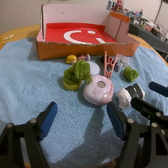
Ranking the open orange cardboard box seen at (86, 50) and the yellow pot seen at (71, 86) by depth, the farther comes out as the open orange cardboard box.
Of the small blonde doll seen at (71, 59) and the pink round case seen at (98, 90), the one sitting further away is the small blonde doll.
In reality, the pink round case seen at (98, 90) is 4.2 centimeters wide.
